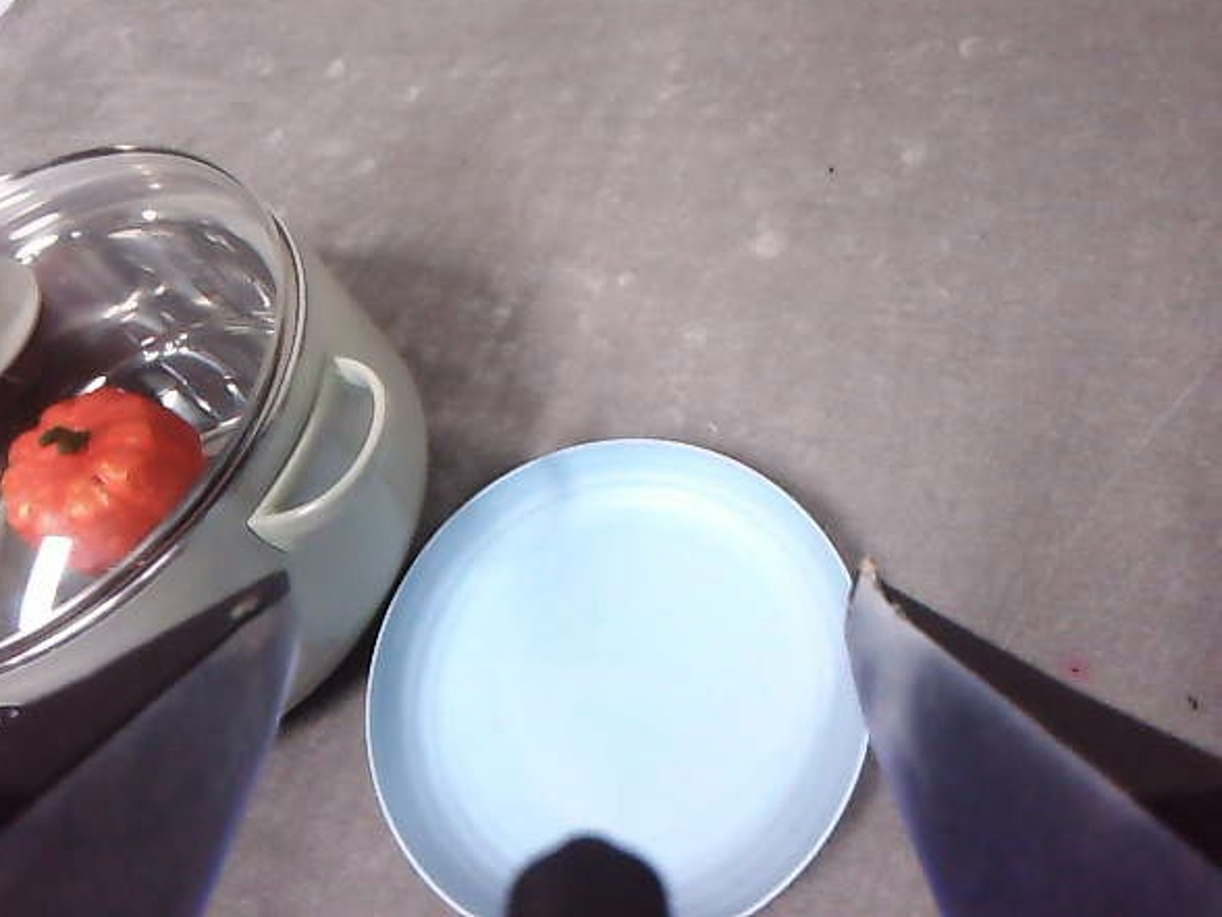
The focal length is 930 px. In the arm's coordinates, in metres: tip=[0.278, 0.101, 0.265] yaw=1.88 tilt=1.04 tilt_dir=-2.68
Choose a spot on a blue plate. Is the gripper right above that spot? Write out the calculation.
Blue plate: pixel (609, 658)
Spot straight below the gripper: (738, 910)
Gap right in the picture ≈ -0.043 m
Gap up in the picture ≈ 0.092 m
Picture right, in the arm's axes = (cos(yaw), sin(yaw)) = (cos(1.88), sin(1.88)) = (-0.304, 0.953)
Picture up, in the arm's axes = (-sin(yaw), cos(yaw)) = (-0.953, -0.304)
Move = gap right · picture right + gap up · picture up = -0.043 · (-0.304, 0.953) + 0.092 · (-0.953, -0.304) = (-0.075, -0.069) m
Goal = tip + move = (0.278, 0.101) + (-0.075, -0.069) = (0.203, 0.032) m
Length of the move = √((-0.075)² + (-0.069)²) = 0.102 m
Lined up (within 0.02 m)? 0.102 ≥ 0.02, so no
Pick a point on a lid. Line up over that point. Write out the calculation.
Lid: pixel (96, 308)
Spot straight below the gripper: (738, 910)
Gap right in the picture ≈ -0.270 m
Gap up in the picture ≈ 0.248 m
Picture right, in the arm's axes = (cos(yaw), sin(yaw)) = (cos(1.88), sin(1.88)) = (-0.304, 0.953)
Picture up, in the arm's axes = (-sin(yaw), cos(yaw)) = (-0.953, -0.304)
Move = gap right · picture right + gap up · picture up = -0.270 · (-0.304, 0.953) + 0.248 · (-0.953, -0.304) = (-0.154, -0.333) m
Goal = tip + move = (0.278, 0.101) + (-0.154, -0.333) = (0.124, -0.232) m
Length of the move = √((-0.154)² + (-0.333)²) = 0.367 m
Lined up before moving (within 0.02 m)? 0.367 ≥ 0.02, so no
